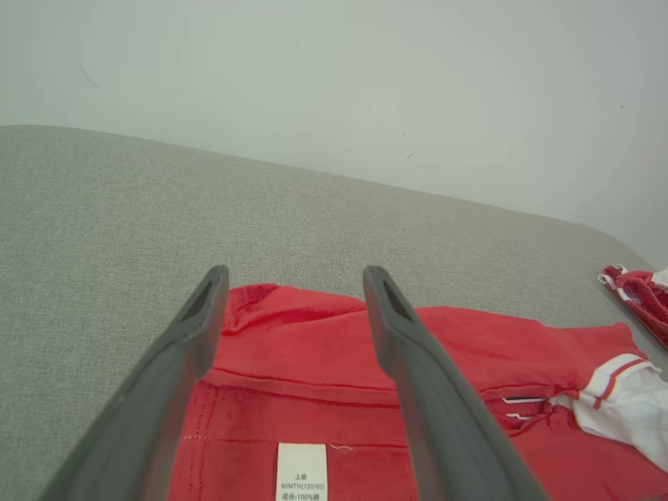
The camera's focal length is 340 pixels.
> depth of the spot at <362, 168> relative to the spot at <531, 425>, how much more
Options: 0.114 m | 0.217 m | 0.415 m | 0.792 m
0.415 m
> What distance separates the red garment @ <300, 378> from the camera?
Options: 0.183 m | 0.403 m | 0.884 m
0.183 m
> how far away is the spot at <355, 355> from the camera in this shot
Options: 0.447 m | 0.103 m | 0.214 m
0.214 m
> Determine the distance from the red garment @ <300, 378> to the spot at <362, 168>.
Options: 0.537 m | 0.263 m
0.537 m
